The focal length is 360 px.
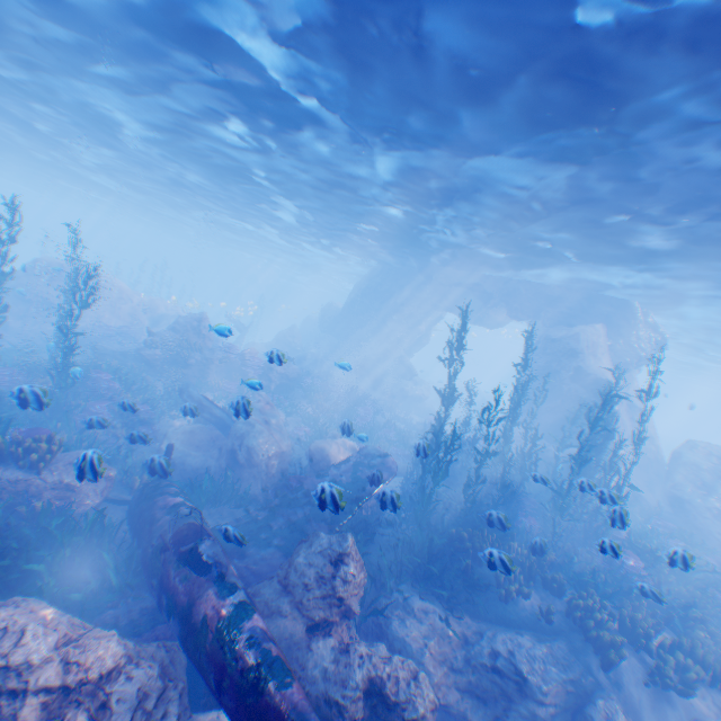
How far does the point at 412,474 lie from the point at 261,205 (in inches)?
791

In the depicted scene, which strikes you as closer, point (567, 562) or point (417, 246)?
point (567, 562)

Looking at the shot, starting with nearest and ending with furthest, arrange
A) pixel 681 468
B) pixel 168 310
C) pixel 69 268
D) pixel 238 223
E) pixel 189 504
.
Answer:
pixel 189 504 → pixel 681 468 → pixel 69 268 → pixel 168 310 → pixel 238 223

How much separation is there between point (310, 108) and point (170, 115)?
7.34 meters

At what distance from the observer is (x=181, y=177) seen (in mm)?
23469

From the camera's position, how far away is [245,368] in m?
21.7

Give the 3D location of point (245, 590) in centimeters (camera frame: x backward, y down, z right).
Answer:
(-580, 371, -186)

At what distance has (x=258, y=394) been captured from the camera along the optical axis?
17219 mm

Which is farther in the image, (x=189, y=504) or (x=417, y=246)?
(x=417, y=246)

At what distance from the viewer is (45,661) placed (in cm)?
463

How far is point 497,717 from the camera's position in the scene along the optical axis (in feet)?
25.9

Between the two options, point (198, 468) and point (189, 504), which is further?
point (198, 468)

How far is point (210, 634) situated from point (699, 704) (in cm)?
1081

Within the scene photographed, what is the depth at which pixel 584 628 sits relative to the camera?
9.10 metres

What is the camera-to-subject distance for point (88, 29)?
10680mm

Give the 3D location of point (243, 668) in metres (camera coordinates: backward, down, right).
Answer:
(-4.58, 3.92, -1.48)

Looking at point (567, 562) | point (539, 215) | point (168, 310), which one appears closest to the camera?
point (567, 562)

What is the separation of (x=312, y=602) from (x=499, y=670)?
5041 millimetres

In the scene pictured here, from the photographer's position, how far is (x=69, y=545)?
7.24 meters

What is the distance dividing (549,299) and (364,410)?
1437 cm

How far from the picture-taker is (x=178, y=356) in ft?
68.8

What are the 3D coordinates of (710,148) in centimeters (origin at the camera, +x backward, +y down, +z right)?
(-848, -500, 823)

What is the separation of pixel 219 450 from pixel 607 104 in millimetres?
15206
